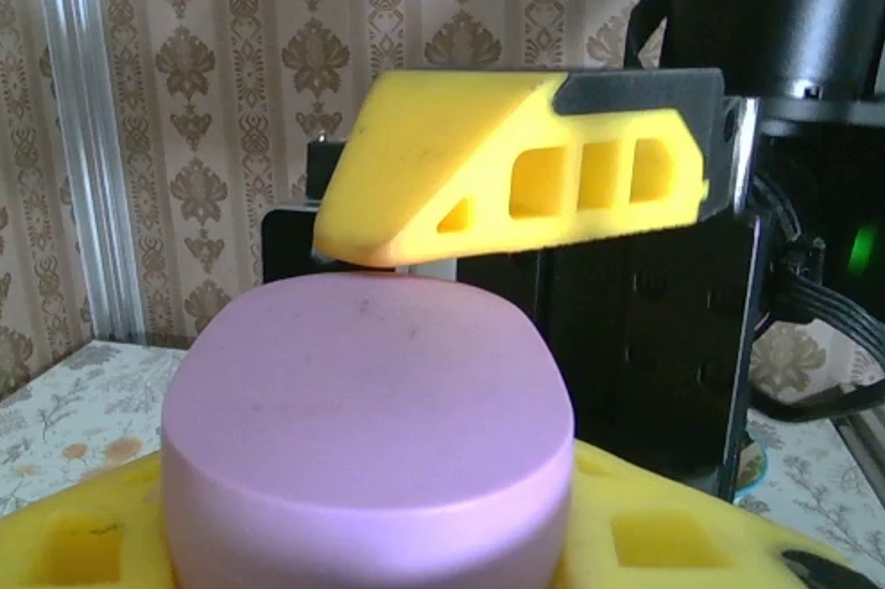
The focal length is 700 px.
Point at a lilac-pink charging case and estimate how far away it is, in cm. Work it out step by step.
Position in the image: (366, 428)
Edges: (163, 462), (572, 462)
Apparent span = 572 − 163 = 409 px
Physical span ≈ 3.6 cm
Depth = focal length × physical span ÷ apparent span = 700 × 3.6 ÷ 409 = 6.2 cm
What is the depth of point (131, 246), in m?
0.787
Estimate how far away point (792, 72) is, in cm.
18.1
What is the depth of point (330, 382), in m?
0.067
